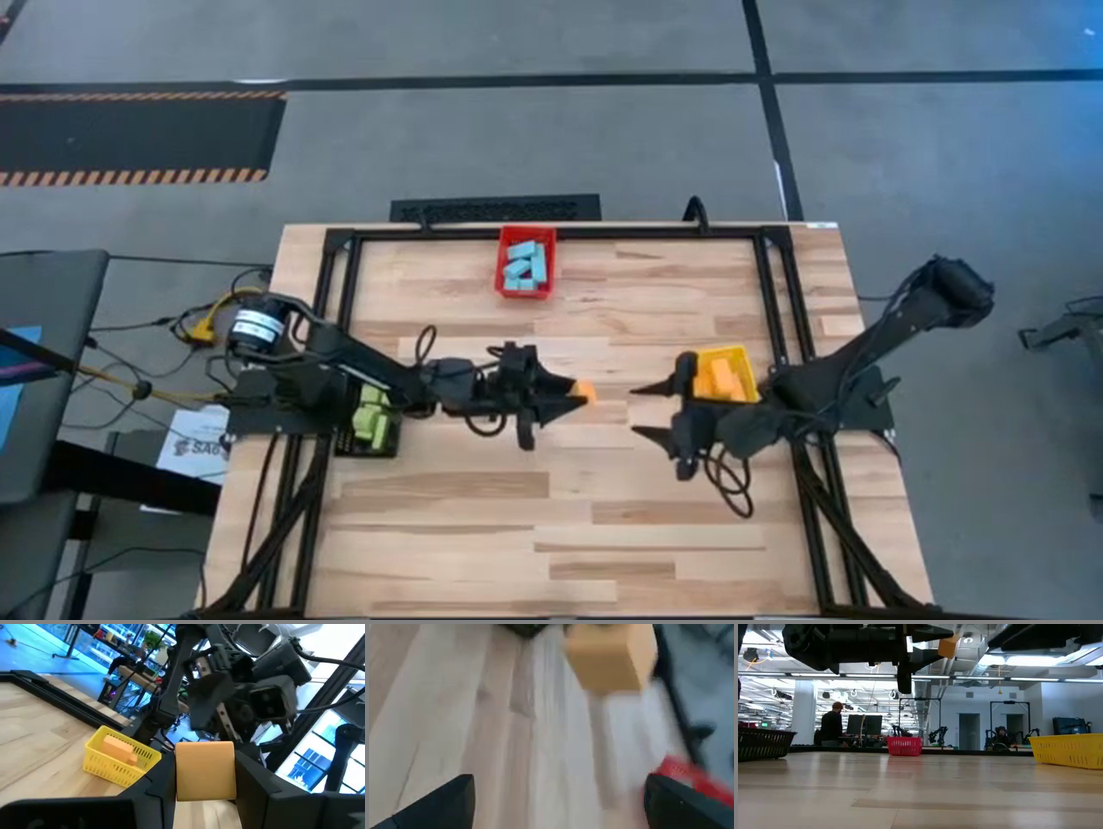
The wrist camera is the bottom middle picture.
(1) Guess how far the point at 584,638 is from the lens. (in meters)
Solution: 0.145 meters
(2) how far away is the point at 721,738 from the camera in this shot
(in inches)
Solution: 122.2 inches
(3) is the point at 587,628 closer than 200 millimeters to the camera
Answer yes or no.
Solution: yes
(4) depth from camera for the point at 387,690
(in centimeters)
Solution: 32.9 centimeters
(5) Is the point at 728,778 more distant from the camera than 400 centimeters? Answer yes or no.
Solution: no
